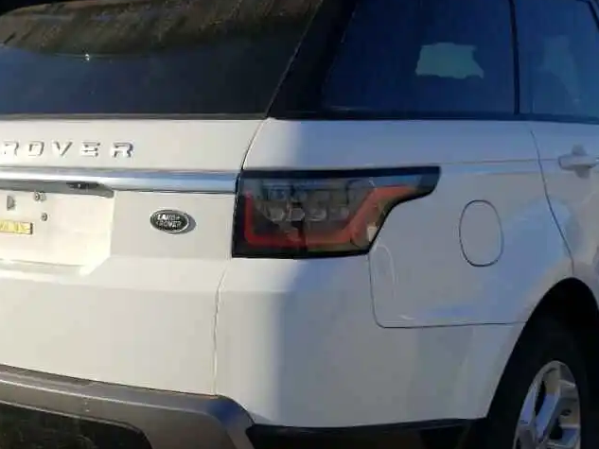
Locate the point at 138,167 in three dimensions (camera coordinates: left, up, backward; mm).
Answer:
(400, 141, -2528)

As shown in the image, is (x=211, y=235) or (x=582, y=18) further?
(x=582, y=18)

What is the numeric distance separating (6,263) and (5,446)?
19.6 inches

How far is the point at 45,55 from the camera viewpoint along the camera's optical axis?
10.1ft

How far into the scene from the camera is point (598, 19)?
4179mm

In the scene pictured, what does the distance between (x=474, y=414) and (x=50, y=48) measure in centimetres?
167

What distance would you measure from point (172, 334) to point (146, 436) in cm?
26

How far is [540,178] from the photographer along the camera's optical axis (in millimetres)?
3097

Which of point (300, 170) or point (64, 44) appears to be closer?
point (300, 170)

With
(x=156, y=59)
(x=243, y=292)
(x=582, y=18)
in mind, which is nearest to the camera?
(x=243, y=292)

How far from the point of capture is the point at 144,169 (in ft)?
8.26

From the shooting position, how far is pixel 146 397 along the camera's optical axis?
2.48 metres

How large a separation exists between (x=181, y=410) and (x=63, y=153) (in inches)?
29.8

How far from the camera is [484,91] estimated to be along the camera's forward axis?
123 inches

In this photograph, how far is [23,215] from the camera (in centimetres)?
276

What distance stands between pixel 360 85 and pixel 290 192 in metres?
0.42

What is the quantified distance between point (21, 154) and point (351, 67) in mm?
924

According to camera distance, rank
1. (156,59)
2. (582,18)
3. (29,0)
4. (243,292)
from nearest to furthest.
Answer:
1. (243,292)
2. (156,59)
3. (29,0)
4. (582,18)

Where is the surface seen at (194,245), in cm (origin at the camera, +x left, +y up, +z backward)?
(25, -5, -244)

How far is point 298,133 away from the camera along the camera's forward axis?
243 centimetres

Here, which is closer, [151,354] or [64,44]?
[151,354]

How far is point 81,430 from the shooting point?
256cm

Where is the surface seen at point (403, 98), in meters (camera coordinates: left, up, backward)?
(-0.28, 0.34, -2.74)
